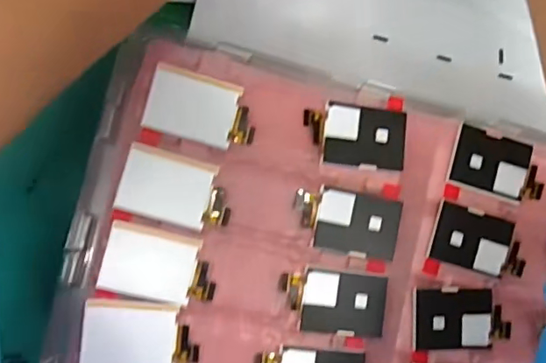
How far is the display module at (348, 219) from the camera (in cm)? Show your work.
Endpoints: (294, 205), (400, 226)
Real span ≈ 5.9 cm
Span in the image = √((400 - 294)² + (226 - 205)²) = 108 px
Focal length ≈ 510 px
Depth = focal length · real span / span in the image = 510 · 5.9 / 108 = 27.9 cm
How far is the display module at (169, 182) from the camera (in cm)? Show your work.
Endpoints: (119, 181), (226, 210)
Real span ≈ 5.8 cm
Span in the image = √((226 - 119)² + (210 - 181)²) = 111 px
Depth = focal length · real span / span in the image = 510 · 5.8 / 111 = 26.6 cm
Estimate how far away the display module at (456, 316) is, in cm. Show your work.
Endpoints: (413, 323), (510, 323)
Real span ≈ 5.5 cm
Span in the image = 510 - 413 = 97 px
Depth = focal length · real span / span in the image = 510 · 5.5 / 97 = 28.9 cm
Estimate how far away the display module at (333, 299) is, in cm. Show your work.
Endpoints: (279, 288), (386, 300)
Real span ≈ 5.9 cm
Span in the image = √((386 - 279)² + (300 - 288)²) = 108 px
Depth = focal length · real span / span in the image = 510 · 5.9 / 108 = 27.9 cm
